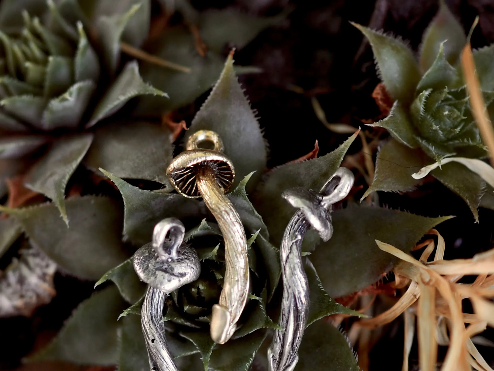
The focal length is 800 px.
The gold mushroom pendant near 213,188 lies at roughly 94 millimeters from the camera.
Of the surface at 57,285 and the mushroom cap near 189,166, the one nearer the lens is the mushroom cap near 189,166.
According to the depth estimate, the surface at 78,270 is 111 millimeters from the camera.
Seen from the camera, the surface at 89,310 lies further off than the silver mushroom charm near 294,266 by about 21 millimeters.
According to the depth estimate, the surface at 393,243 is 100 millimeters from the camera.
